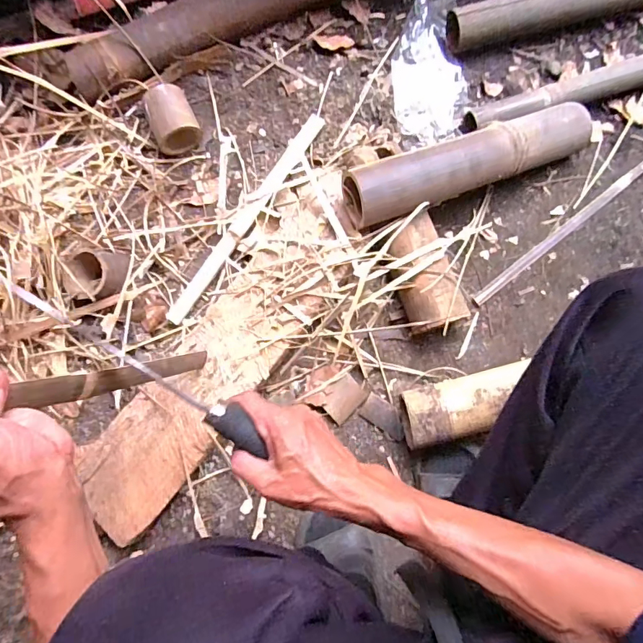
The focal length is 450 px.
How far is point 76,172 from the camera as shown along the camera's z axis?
682mm

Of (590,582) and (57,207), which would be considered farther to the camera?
(57,207)

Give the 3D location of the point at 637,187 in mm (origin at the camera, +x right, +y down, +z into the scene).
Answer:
(510, -217, 712)

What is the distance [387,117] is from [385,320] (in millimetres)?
334

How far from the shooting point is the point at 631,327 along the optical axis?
1.174 ft

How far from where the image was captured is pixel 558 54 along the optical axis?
2.490ft

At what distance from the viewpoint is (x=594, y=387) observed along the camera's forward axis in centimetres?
37.4

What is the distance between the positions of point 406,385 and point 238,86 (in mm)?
558

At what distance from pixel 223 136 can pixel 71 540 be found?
0.615 meters

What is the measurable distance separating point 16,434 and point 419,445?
448 mm

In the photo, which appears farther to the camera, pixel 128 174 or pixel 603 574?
pixel 128 174

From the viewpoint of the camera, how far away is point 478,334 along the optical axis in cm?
68.2

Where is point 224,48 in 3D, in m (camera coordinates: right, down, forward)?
(-0.158, -0.446, 0.718)

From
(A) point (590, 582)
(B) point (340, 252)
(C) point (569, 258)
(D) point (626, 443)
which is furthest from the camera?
(C) point (569, 258)

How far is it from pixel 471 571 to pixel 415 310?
36.4 centimetres

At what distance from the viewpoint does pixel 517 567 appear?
0.325m

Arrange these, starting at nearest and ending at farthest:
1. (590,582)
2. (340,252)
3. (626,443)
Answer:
1. (590,582)
2. (626,443)
3. (340,252)

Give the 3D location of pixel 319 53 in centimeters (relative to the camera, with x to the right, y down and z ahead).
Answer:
(-0.4, -45.4, 74.2)

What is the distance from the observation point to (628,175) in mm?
722

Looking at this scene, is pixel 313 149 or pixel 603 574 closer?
pixel 603 574

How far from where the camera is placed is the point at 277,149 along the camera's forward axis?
71.3cm

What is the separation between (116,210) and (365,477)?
1.834 feet

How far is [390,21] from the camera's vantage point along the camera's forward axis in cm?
75.2
